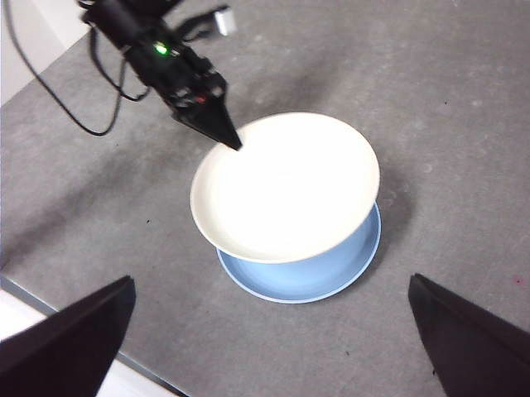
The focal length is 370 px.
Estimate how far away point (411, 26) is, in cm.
65.6
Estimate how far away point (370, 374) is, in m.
0.366
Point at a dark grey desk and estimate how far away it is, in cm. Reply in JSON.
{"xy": [464, 150], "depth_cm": 49.3}
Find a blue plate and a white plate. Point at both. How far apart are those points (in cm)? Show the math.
Blue plate: at (331, 277), depth ~ 42.1 cm
White plate: at (285, 186), depth ~ 41.5 cm
Gap across the image ~ 11.5 cm
Depth gap = 42.1 - 41.5 = 0.6 cm
Distance = sqrt(gap across the image**2 + depth gap**2) = sqrt(11.5**2 + 0.6**2) = 11.5 cm
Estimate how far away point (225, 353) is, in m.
0.402
